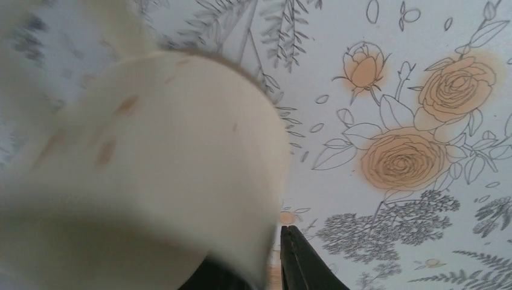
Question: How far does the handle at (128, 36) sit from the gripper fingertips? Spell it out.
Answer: Eleven centimetres.

